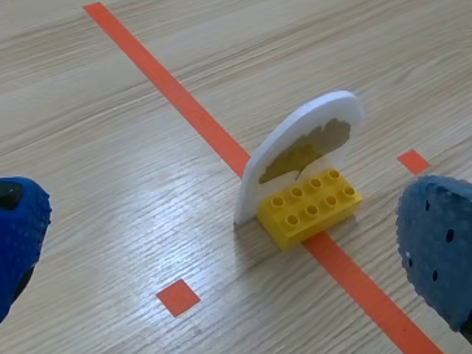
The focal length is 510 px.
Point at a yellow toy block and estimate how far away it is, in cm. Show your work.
Position in the image: (315, 204)
Edges: (266, 229), (350, 186)
Size in pixels = √((350 - 266)² + (229 - 186)²) = 94 px
True size ≈ 6.6 cm
Distance = focal length × true size / size in pixels = 510 × 6.6 / 94 = 35.8 cm
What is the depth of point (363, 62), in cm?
47.4
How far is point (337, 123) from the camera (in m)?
0.312
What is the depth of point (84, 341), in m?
0.297
